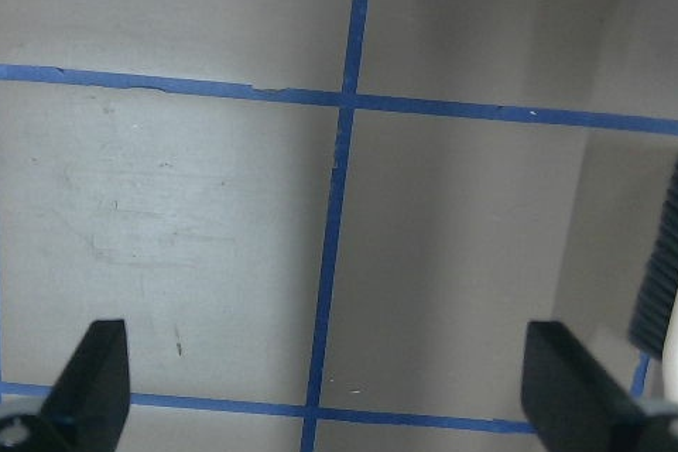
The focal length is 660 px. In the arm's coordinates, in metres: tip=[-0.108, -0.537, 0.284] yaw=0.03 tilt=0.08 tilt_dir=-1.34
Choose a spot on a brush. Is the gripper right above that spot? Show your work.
Brush: at (673, 326)
Spot straight below the gripper: (297, 112)
Error right in the image ≈ 0.238 m
Error up in the image ≈ -0.135 m
Image right, in the arm's axes = (cos(yaw), sin(yaw)) = (cos(0.03), sin(0.03)) = (1.000, 0.030)
Image up, in the arm's axes = (-sin(yaw), cos(yaw)) = (-0.030, 1.000)
Move = error right × image right + error up × image up = 0.238 × (1.000, 0.030) + (-0.135) × (-0.030, 1.000) = (0.242, -0.128) m
Target = tip + move = (-0.108, -0.537) + (0.242, -0.128) = (0.134, -0.665) m
Distance to move = √(0.242² + (-0.128)²) = 0.274 m
Lined up (within 0.02 m)? 0.274 ≥ 0.02, so no
